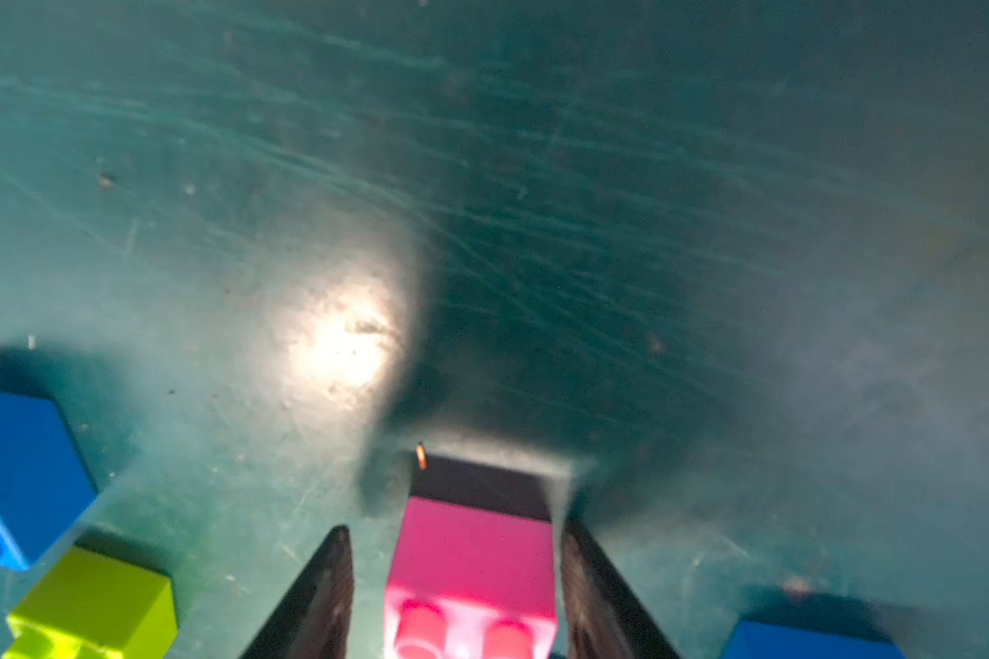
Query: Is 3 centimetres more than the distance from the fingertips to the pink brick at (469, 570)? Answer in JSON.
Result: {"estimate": true}
